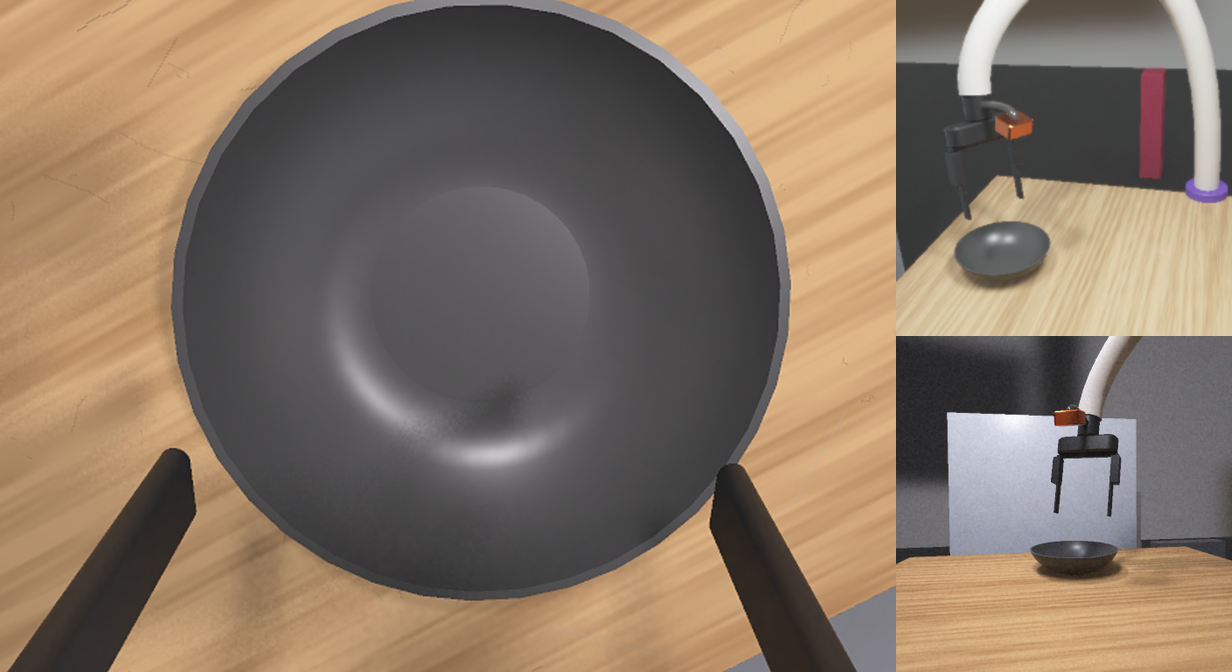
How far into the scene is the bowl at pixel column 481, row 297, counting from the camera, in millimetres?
261 millimetres.
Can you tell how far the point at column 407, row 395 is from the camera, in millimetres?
268 millimetres.
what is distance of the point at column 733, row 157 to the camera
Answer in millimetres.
218 millimetres.
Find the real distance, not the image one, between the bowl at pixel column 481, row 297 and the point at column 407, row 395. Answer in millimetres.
40 millimetres.
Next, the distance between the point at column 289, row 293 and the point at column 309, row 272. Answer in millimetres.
9 millimetres.
